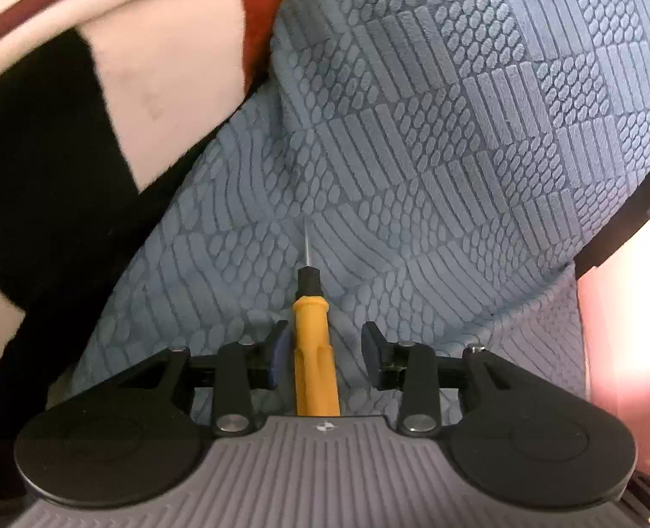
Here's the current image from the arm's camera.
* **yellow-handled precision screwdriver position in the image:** (315, 349)
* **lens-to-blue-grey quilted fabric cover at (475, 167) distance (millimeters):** 236
